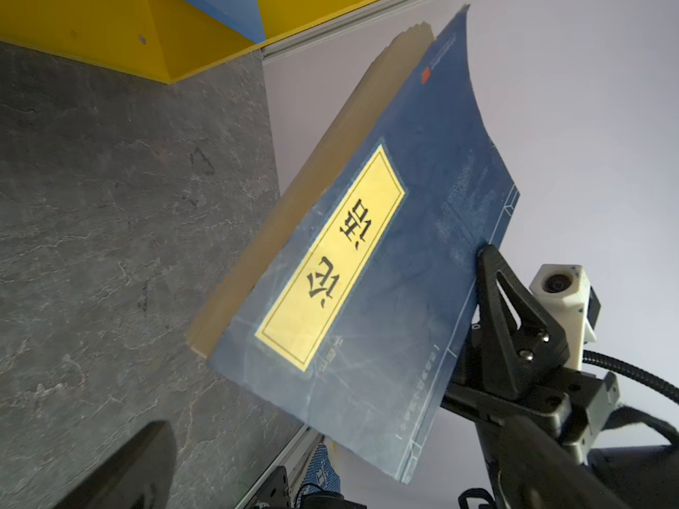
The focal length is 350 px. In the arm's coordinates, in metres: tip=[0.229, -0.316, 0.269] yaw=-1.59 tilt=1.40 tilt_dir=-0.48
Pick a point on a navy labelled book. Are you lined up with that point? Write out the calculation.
Navy labelled book: at (332, 325)
Spot straight below the gripper: left of the picture
Offset right in the picture ~ 0.031 m
Offset up in the picture ~ 0.045 m
Picture right, in the arm's axes = (cos(yaw), sin(yaw)) = (cos(-1.59), sin(-1.59)) = (-0.019, -1.000)
Picture up, in the arm's axes = (-sin(yaw), cos(yaw)) = (1.000, -0.019)
Move = offset right * picture right + offset up * picture up = 0.031 * (-0.019, -1.000) + 0.045 * (1.000, -0.019) = (0.044, -0.032) m
New position = tip + move = (0.229, -0.316) + (0.044, -0.032) = (0.273, -0.348) m
Distance to move = sqrt(0.044**2 + (-0.032)**2) = 0.054 m
Lined up (within 0.02 m)? 0.054 >= 0.02, so no
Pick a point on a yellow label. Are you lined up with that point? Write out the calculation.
Yellow label: at (294, 329)
Spot straight below the gripper: left of the picture
Offset right in the picture ~ 0.016 m
Offset up in the picture ~ 0.039 m
Picture right, in the arm's axes = (cos(yaw), sin(yaw)) = (cos(-1.59), sin(-1.59)) = (-0.019, -1.000)
Picture up, in the arm's axes = (-sin(yaw), cos(yaw)) = (1.000, -0.019)
Move = offset right * picture right + offset up * picture up = 0.016 * (-0.019, -1.000) + 0.039 * (1.000, -0.019) = (0.039, -0.017) m
New position = tip + move = (0.229, -0.316) + (0.039, -0.017) = (0.268, -0.333) m
Distance to move = sqrt(0.039**2 + (-0.017)**2) = 0.043 m
Lined up (within 0.02 m)? 0.043 >= 0.02, so no
